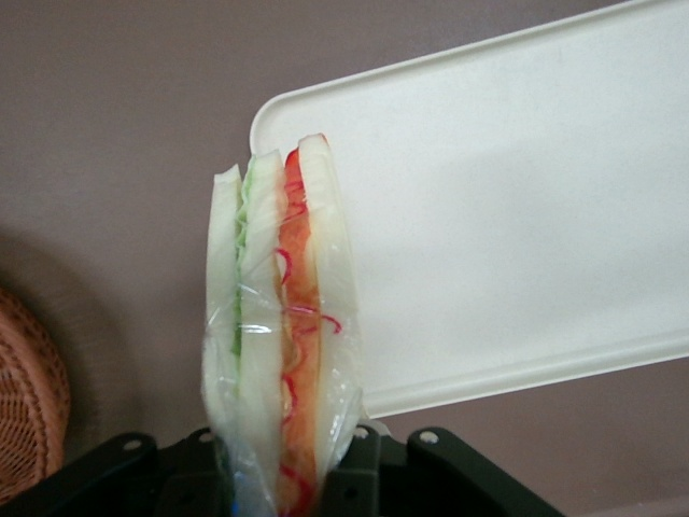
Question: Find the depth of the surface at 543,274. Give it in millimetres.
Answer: 329

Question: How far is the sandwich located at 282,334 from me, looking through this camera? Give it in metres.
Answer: 0.119

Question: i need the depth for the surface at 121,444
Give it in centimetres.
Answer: 11.0

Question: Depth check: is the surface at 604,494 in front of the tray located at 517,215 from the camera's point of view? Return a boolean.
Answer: false

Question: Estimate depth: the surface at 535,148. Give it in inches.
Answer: 12.2

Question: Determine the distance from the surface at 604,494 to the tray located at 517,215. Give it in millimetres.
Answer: 267

